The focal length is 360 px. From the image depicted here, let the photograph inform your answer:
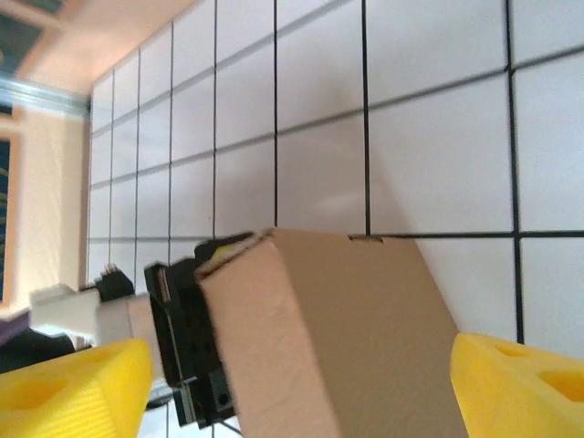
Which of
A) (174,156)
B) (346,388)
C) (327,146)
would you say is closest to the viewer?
(346,388)

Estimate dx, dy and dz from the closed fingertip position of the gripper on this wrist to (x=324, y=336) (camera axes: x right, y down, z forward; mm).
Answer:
(10, 6, 36)

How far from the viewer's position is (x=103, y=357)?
0.260 feet

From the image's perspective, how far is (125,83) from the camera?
23.31 inches

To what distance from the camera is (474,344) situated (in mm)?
82

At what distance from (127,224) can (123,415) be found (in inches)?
21.12

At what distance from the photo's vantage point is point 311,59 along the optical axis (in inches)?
12.70

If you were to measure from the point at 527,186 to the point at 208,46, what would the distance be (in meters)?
0.378

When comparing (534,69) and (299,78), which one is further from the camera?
(299,78)

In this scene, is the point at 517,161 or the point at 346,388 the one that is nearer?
the point at 346,388

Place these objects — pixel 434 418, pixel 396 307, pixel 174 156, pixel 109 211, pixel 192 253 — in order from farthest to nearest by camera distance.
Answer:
1. pixel 109 211
2. pixel 174 156
3. pixel 192 253
4. pixel 396 307
5. pixel 434 418

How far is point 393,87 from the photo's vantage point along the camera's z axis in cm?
26.7

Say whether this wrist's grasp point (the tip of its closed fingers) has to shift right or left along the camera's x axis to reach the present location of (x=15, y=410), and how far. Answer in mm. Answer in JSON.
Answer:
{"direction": "left", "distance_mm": 49}

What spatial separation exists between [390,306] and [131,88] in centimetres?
56.1

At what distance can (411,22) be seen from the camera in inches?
10.21

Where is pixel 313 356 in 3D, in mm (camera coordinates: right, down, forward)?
(7, 45, 121)

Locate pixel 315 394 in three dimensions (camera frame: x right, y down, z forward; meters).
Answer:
(0.008, 0.057, 0.119)

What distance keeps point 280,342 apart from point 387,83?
0.218 m

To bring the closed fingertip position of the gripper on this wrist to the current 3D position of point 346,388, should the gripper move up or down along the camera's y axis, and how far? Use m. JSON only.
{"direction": "down", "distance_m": 0.023}

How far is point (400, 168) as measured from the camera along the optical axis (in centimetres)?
26.2

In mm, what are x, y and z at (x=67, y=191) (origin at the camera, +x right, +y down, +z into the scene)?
(-471, -66, 750)

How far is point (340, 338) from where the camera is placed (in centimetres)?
13.5

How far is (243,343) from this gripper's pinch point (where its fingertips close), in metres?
0.056

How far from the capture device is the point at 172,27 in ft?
1.619

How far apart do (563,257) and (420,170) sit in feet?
0.325

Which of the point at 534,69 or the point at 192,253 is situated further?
the point at 192,253

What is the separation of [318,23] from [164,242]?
1.076 ft
